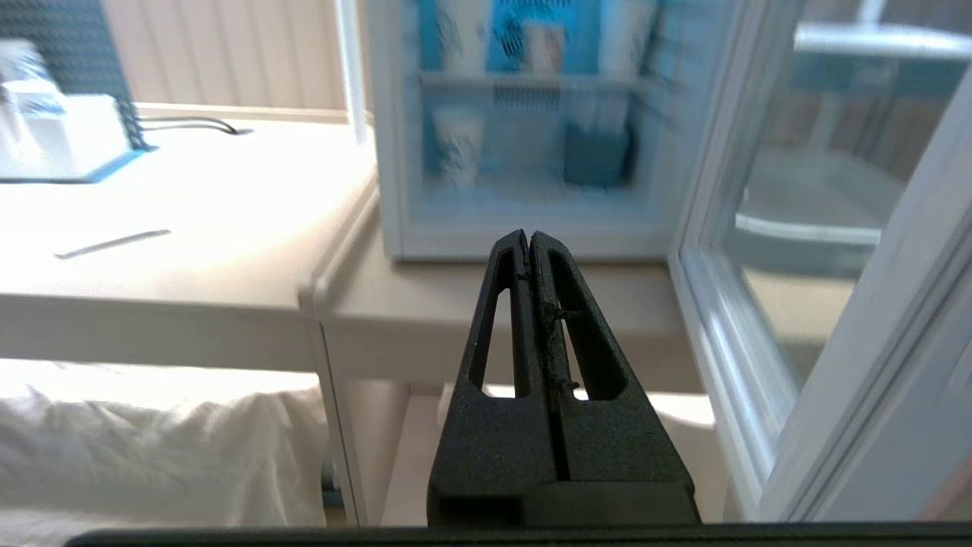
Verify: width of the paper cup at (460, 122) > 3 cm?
yes

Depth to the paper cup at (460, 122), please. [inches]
25.0

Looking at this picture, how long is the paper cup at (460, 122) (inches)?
4.1

